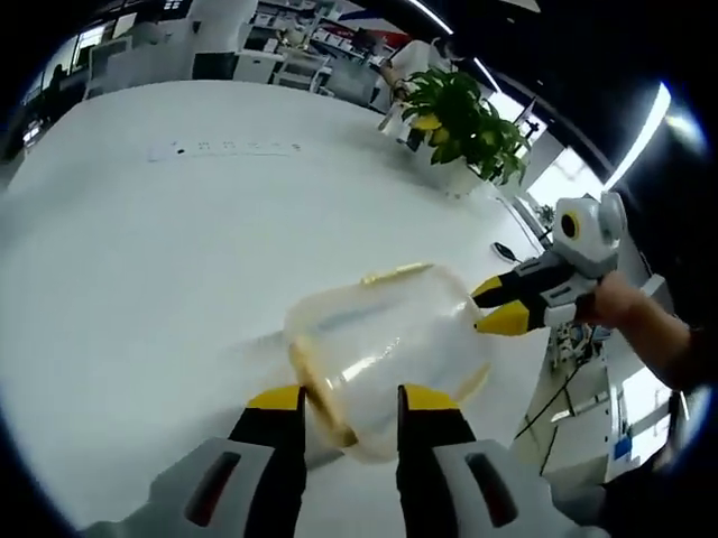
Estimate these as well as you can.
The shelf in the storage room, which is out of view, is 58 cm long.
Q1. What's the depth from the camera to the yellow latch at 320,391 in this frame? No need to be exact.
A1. about 4 in

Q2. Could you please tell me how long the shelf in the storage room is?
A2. 58 cm

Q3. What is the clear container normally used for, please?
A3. Storing things, such as food

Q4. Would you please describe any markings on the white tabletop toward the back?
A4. There is a faint row of small dark marks on it.

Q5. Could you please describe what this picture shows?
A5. A gripper with yellow-tipped fingers reaches toward a clear container with yellowish clips on a white table, while a second, hand-held gripper is at the right and an office is in the background.

